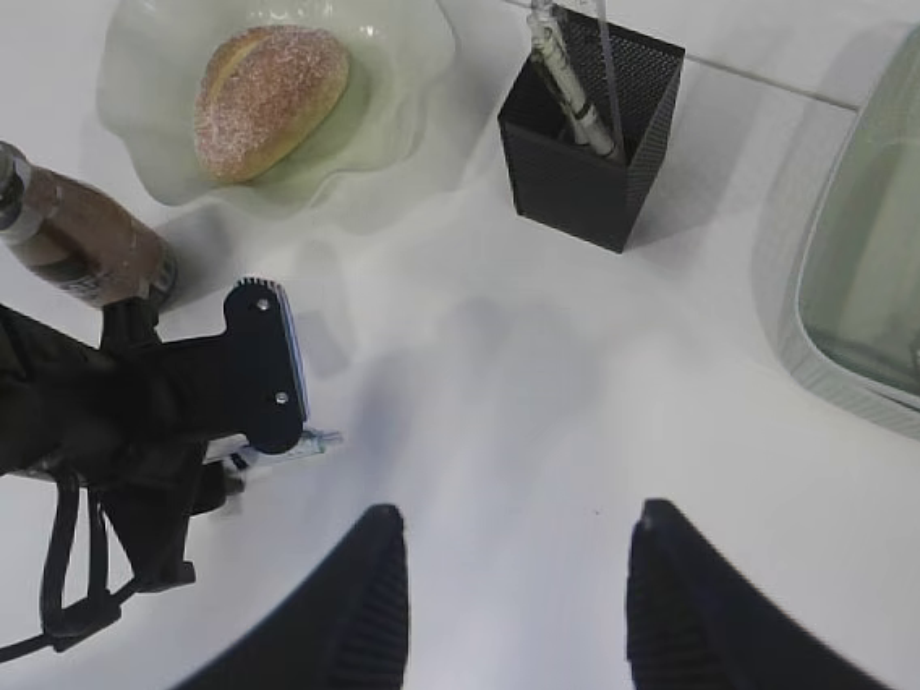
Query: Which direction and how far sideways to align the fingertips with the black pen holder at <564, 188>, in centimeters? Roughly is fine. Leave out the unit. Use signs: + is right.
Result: 3
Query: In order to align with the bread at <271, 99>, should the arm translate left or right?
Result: left
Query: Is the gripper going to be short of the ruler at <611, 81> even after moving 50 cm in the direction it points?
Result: No.
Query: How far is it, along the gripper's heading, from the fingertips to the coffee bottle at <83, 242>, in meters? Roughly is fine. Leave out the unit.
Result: 0.32
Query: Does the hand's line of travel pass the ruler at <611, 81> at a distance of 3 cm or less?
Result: No.
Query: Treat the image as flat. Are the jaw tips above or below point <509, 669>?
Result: Above.
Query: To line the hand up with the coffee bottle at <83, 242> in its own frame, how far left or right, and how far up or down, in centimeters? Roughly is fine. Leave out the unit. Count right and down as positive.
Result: [-22, 5]
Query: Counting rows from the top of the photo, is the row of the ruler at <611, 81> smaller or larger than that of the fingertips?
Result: Smaller.
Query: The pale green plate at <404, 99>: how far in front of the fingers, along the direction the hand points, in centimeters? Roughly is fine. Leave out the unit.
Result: 44
